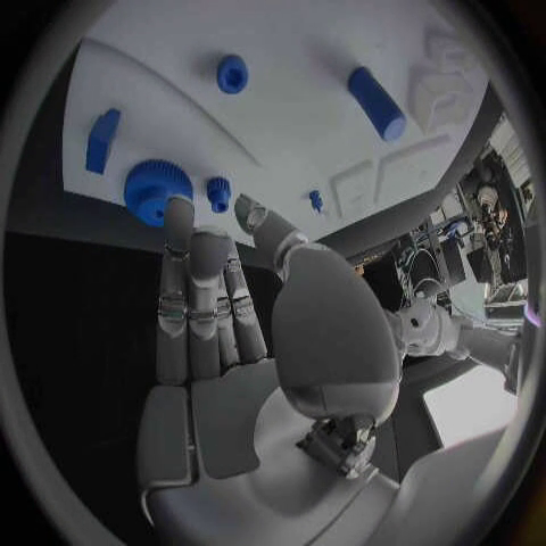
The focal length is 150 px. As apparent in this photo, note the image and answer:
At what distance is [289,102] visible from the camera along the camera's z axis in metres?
0.07

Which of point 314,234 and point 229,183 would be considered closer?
point 229,183

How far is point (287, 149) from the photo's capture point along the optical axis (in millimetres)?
110

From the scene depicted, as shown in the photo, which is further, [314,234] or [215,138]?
[314,234]

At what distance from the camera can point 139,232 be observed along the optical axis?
14.9 cm

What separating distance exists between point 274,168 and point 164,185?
93 mm

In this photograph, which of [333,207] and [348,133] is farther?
[333,207]

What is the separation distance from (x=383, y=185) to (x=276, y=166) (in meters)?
0.17

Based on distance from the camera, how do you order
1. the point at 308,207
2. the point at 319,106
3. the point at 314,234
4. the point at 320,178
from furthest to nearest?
the point at 314,234 > the point at 308,207 > the point at 320,178 > the point at 319,106

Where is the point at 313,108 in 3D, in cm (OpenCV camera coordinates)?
(3.1, -8.9, 7.9)

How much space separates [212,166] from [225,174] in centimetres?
1.4

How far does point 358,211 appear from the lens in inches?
9.12

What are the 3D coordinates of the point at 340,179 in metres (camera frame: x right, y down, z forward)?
(0.081, -0.084, 0.149)

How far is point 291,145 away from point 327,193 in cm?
9.1

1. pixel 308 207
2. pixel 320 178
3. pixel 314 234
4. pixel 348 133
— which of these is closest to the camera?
pixel 348 133

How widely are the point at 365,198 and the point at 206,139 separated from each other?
22.1cm

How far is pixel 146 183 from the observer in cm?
8.2

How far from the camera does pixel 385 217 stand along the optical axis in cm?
29.4

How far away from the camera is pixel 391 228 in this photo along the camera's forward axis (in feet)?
1.22

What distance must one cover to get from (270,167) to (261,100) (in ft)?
0.18

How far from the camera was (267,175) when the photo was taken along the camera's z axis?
134 mm

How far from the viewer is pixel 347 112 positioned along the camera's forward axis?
0.08 meters

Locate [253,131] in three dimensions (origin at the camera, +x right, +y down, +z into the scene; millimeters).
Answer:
(-11, -77, 88)
